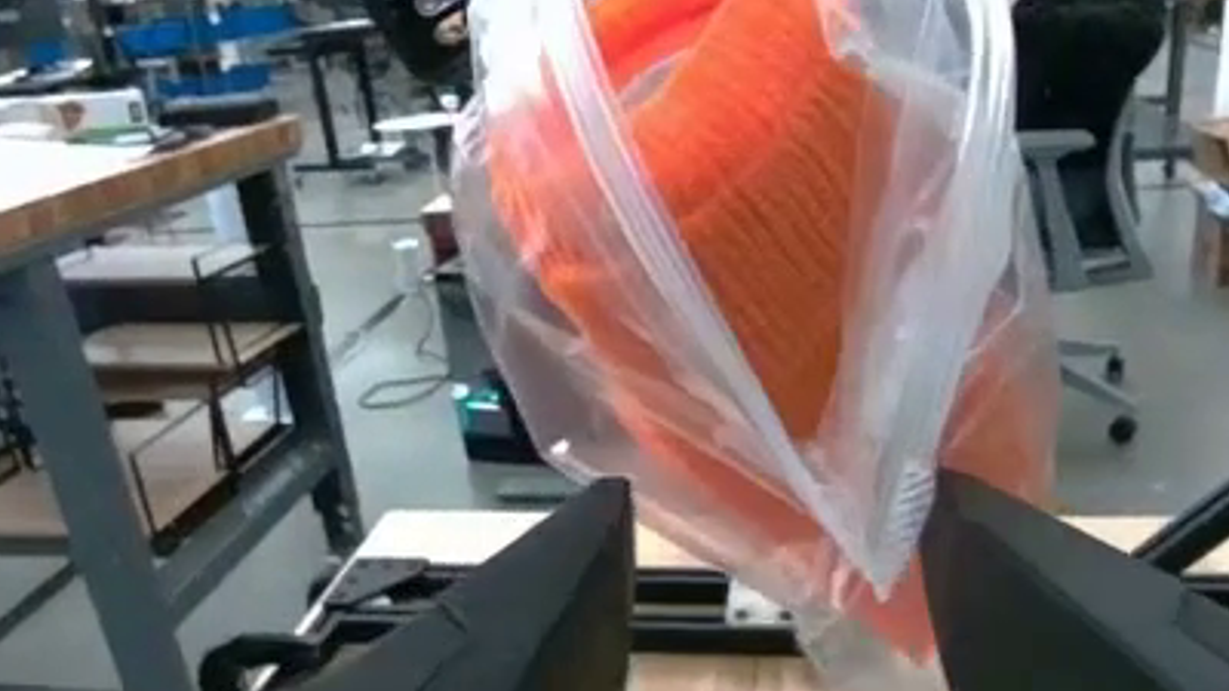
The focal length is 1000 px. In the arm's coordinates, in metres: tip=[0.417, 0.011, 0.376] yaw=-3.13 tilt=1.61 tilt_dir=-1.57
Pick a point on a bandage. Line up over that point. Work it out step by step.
Bandage: pixel (735, 185)
Going straight down, the gripper lands at: (786, 519)
Offset right in the image ≈ -0.003 m
Offset up in the image ≈ 0.012 m
Image right, in the arm's axes = (cos(yaw), sin(yaw)) = (cos(-3.13), sin(-3.13)) = (-1.000, -0.012)
Image up, in the arm's axes = (-sin(yaw), cos(yaw)) = (0.012, -1.000)
Move = offset right × image right + offset up × image up = -0.003 × (-1.000, -0.012) + 0.012 × (0.012, -1.000) = (0.003, -0.012) m
Goal = tip + move = (0.417, 0.011) + (0.003, -0.012) = (0.420, -0.001) m
Distance to move = √(0.003² + (-0.012)²) = 0.012 m
Lined up to begin with (within 0.02 m)? 0.012 < 0.02, so yes
